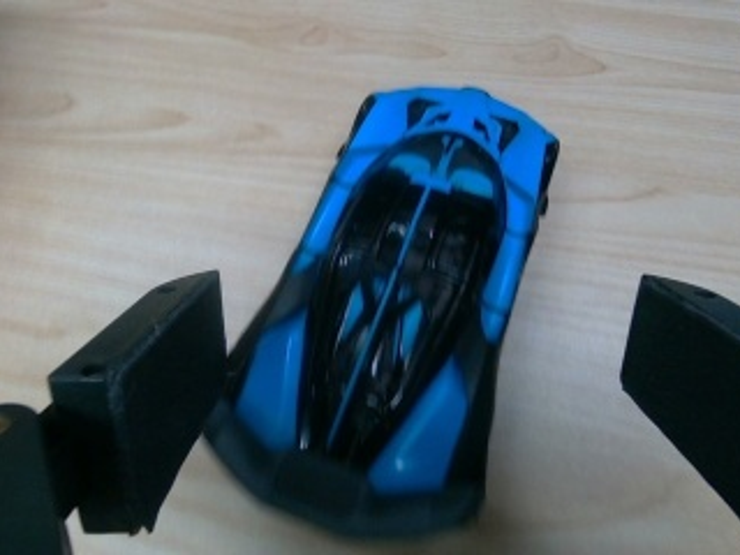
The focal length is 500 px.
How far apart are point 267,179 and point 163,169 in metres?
0.04

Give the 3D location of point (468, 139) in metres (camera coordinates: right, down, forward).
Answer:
(0.031, -0.043, 0.157)

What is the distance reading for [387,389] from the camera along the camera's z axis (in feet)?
0.40

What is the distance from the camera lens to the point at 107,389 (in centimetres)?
6.1

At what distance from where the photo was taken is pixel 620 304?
0.518 ft

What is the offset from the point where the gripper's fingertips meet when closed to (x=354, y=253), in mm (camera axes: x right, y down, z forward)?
(-14, -13, 25)

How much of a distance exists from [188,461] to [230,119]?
5.09 inches

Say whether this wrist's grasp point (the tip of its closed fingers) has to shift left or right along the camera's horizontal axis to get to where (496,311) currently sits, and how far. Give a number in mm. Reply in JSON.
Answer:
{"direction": "right", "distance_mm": 23}

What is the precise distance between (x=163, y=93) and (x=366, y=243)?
0.422ft

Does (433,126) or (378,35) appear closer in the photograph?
(433,126)

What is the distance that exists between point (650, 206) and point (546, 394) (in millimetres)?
81

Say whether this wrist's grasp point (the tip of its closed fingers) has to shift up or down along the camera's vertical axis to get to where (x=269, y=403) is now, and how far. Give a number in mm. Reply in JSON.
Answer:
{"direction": "down", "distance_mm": 24}

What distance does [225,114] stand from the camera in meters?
0.20

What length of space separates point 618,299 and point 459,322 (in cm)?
6.4

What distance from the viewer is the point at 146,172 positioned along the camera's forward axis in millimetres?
188

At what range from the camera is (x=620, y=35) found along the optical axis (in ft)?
0.71

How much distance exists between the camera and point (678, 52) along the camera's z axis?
0.693ft

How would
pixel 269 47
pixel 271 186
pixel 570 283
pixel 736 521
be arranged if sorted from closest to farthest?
pixel 736 521
pixel 570 283
pixel 271 186
pixel 269 47

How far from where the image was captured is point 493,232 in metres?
0.14

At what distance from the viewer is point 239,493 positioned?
135 millimetres

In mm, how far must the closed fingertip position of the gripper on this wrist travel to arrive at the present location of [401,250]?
27

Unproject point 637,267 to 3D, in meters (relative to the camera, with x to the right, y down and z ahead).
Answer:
(0.088, -0.003, 0.164)

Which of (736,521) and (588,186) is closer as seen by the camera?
(736,521)

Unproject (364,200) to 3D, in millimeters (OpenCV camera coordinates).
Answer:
(-2, -22, 146)

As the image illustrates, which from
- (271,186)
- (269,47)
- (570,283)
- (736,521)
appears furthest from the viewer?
(269,47)

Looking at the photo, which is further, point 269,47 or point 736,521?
point 269,47

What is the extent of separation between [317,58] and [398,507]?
0.18m
